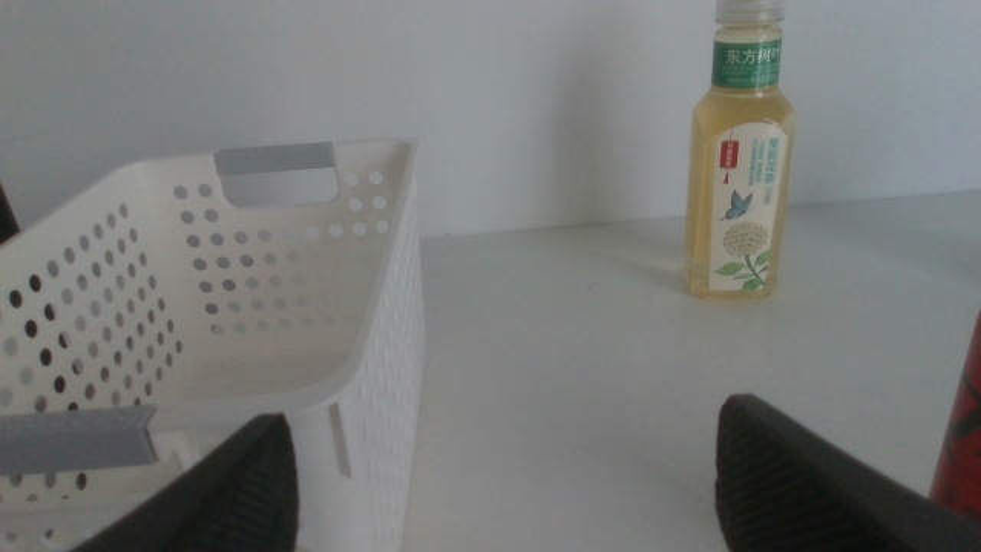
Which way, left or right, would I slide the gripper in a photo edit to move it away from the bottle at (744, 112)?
left
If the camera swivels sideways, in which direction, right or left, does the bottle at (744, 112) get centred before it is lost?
right
